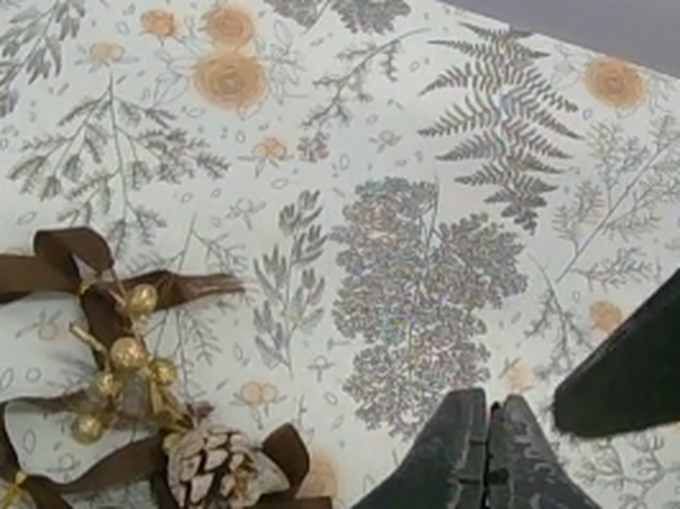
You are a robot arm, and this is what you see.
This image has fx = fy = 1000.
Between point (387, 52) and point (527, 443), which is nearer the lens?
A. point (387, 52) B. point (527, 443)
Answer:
B. point (527, 443)
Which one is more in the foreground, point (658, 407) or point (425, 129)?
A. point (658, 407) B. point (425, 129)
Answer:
A. point (658, 407)
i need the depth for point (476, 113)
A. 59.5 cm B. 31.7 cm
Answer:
A. 59.5 cm
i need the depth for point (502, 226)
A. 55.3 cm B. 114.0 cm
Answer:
A. 55.3 cm
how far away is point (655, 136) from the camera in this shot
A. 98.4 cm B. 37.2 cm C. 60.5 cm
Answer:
C. 60.5 cm
